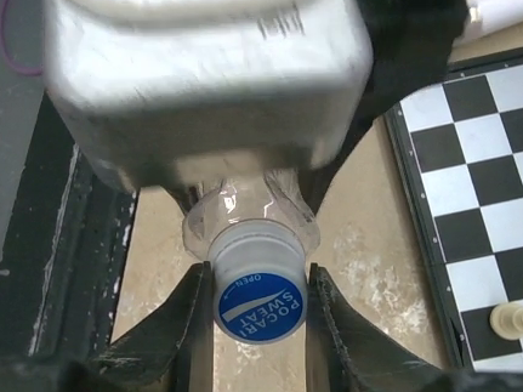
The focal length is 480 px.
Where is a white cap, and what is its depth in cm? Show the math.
Location: (255, 255)
Edges: (252, 220), (266, 343)
Span in pixels = √((266 - 252)² + (343 - 220)²) = 124 px
Actual span ≈ 3.9 cm
Depth = focal length × actual span / span in pixels = 480 × 3.9 / 124 = 15.1 cm
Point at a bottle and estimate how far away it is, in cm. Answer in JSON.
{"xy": [253, 227], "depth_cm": 15.2}
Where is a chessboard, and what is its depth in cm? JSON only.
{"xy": [519, 152], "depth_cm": 36.4}
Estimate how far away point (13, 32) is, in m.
0.466
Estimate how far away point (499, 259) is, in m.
0.348
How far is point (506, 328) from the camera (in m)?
0.323
